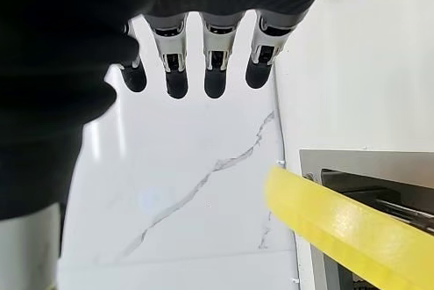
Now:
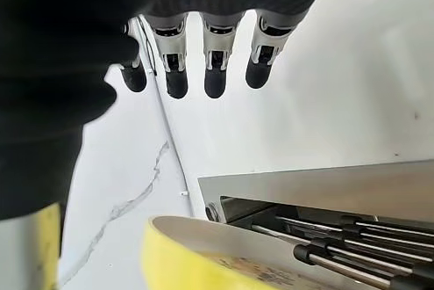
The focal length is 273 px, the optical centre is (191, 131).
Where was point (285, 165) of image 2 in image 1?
[403, 146]
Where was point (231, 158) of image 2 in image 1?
[341, 135]
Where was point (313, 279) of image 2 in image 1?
hidden
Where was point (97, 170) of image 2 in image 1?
[209, 128]
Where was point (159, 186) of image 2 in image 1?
[259, 151]
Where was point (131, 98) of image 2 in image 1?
hidden
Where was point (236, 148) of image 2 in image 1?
[350, 126]
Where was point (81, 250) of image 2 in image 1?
[189, 189]
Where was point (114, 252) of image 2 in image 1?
[213, 197]
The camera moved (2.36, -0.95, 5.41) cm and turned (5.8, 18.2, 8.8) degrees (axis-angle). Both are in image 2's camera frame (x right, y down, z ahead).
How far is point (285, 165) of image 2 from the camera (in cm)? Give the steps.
Same point in image 1: (403, 146)
Lens distortion: small
Corrected for the turn = (403, 146) rotated by (-5.8, -18.2, -8.8) degrees = (291, 148)
Shift in y = 148 - 165 = -17 px
Pixels from centre = 148 - 131 = 17 px
Depth = (focal length * move down - pixels from centre * move ahead) / shift = (273 * (-0.95) - 17 * 5.41) / (-17) = (-259.35 - 91.97) / (-17) = -351.32 / (-17) = 20.7 cm
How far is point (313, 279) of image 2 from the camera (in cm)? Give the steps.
Same point in image 1: hidden, so can't triangulate
Estimated depth: about 16.4 cm
